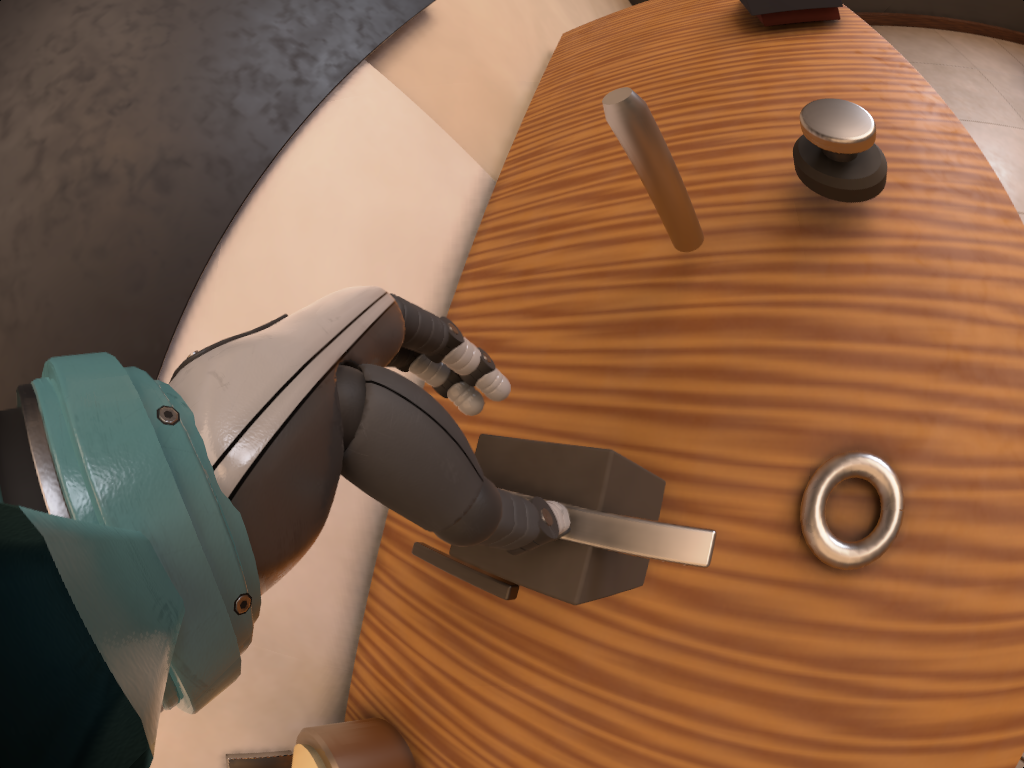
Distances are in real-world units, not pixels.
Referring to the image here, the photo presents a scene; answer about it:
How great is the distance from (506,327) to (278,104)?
0.392 m

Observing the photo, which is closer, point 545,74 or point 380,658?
point 380,658

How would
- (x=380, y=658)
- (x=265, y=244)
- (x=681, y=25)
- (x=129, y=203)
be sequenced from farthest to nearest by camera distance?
1. (x=681, y=25)
2. (x=380, y=658)
3. (x=265, y=244)
4. (x=129, y=203)

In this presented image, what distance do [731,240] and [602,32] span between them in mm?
803

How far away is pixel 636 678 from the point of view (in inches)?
8.42

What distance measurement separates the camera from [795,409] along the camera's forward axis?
0.222m

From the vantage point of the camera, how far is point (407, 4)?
1.348 feet

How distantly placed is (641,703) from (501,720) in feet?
0.441

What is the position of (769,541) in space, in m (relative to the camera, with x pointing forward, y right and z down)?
(0.203, 0.172, 0.105)

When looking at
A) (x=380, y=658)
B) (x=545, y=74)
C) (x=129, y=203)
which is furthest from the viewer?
(x=545, y=74)

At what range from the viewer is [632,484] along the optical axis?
17.9 centimetres

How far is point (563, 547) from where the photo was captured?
0.155 m

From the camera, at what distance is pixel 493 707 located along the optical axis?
0.263 meters

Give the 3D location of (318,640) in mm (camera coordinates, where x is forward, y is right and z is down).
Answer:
(367, -244, 323)

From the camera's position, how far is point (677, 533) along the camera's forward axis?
13.5 centimetres

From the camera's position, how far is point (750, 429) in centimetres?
23.9

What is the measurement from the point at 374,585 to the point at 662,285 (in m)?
0.465

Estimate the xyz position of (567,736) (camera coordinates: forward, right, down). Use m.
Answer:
(0.217, 0.045, 0.285)

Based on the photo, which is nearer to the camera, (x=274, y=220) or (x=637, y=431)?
(x=637, y=431)

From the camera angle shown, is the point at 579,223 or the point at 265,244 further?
the point at 579,223

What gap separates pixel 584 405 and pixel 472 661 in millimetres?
265

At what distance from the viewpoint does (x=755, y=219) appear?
0.287 m

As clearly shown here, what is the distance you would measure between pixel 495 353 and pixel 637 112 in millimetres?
294
